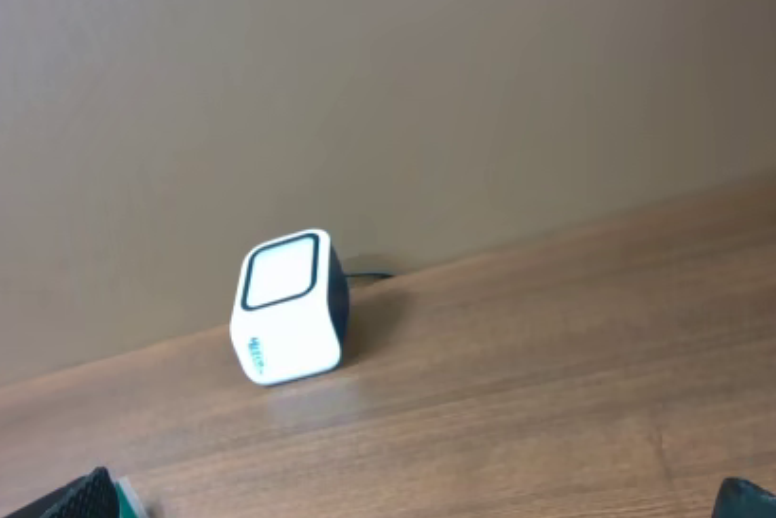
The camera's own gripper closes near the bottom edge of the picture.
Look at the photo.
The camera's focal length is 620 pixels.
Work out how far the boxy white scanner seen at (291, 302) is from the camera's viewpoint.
About 0.508 m
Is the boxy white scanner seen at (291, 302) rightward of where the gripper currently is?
No
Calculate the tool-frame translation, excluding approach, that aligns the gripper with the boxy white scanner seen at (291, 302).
Left: 0.104 m / down: 0.156 m
